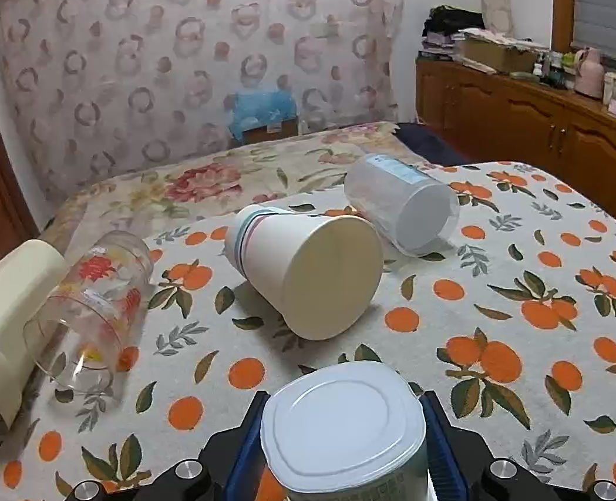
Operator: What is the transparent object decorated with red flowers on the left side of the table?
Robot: A clear drinking cup
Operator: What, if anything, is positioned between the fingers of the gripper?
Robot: A container with a white, rounded top is between the gripper's fingers.
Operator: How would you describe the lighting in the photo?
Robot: Fairly even indoor lighting
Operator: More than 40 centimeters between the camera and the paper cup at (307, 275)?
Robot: No.
